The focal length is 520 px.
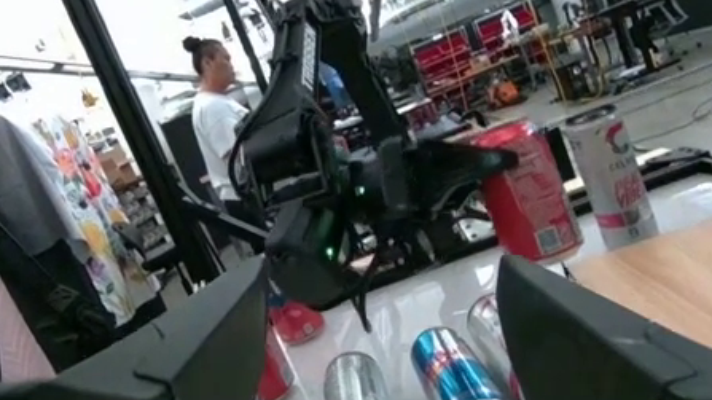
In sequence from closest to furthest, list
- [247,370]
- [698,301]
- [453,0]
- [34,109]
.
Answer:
[247,370] → [698,301] → [34,109] → [453,0]

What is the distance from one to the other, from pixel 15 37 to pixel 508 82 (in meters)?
3.855

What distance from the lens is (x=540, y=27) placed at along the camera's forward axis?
455.4cm

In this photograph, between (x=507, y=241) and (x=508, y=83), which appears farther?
(x=508, y=83)

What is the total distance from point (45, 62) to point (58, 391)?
13.619ft

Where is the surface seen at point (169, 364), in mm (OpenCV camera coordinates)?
(-23, 20, 62)

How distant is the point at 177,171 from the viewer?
2.702 ft

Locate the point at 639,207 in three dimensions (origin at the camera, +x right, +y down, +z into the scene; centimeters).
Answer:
(30.4, 0.8, 56.2)

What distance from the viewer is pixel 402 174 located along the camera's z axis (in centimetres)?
39.5

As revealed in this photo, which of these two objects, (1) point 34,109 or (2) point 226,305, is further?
(1) point 34,109

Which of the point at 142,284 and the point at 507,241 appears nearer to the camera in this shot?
the point at 507,241

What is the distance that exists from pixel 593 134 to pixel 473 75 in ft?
14.085

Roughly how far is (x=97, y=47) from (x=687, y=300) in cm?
80.6

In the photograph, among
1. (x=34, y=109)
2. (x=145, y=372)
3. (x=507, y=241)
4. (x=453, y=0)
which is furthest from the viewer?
(x=453, y=0)

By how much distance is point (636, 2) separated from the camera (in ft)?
14.245

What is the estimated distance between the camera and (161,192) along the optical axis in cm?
80.5

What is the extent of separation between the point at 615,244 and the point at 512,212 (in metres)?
0.222

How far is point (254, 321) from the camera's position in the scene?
0.088 metres

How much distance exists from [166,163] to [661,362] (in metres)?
0.816

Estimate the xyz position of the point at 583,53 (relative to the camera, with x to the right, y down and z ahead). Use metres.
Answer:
(1.964, -1.267, 4.487)

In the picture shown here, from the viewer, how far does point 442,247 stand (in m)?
0.782

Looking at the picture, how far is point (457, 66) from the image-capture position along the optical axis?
4.636 meters

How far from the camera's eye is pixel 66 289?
0.852 metres
